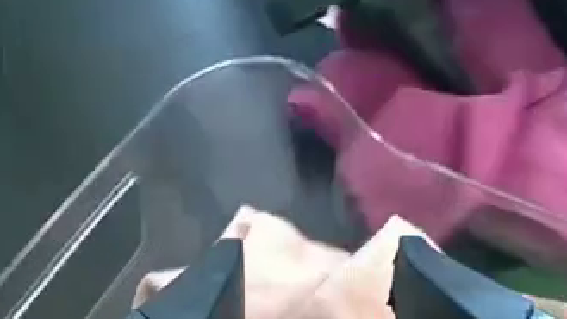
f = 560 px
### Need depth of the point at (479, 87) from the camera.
~0.267 metres

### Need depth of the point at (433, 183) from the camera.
~0.231 metres

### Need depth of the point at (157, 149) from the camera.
~0.287 metres

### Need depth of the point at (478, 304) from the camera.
~0.076 metres

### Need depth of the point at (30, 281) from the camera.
~0.253 metres

